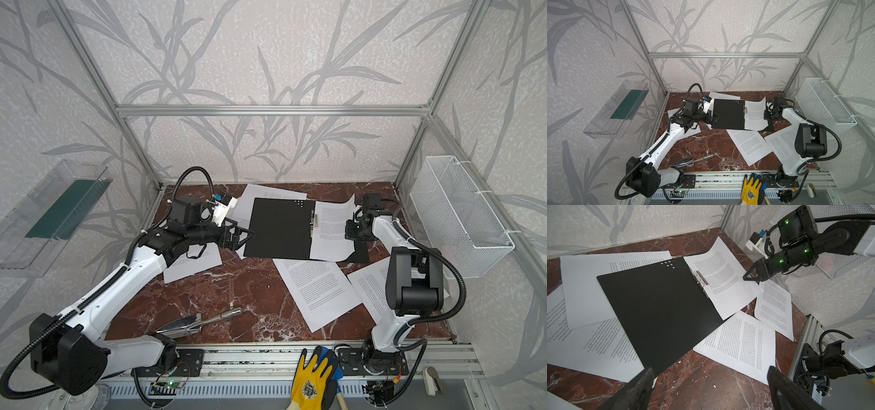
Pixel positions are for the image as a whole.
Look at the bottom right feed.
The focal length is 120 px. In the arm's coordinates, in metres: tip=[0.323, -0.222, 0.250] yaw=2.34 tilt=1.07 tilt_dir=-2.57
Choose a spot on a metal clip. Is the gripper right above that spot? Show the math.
Metal clip: at (700, 279)
Where the gripper would land: (676, 381)
Gap right in the picture ≈ 0.040 m
Gap up in the picture ≈ 0.309 m
Picture right, in the arm's axes = (cos(yaw), sin(yaw)) = (cos(2.34), sin(2.34)) = (-0.696, 0.718)
Picture up, in the arm's axes = (-sin(yaw), cos(yaw)) = (-0.718, -0.696)
Move = gap right · picture right + gap up · picture up = 0.040 · (-0.696, 0.718) + 0.309 · (-0.718, -0.696) = (-0.250, -0.186) m
New position = tip + move = (0.323, -0.222) + (-0.250, -0.186) = (0.073, -0.408) m
Length of the move = √((-0.250)² + (-0.186)²) = 0.312 m
Lined up (within 0.02 m)? 0.312 ≥ 0.02, so no
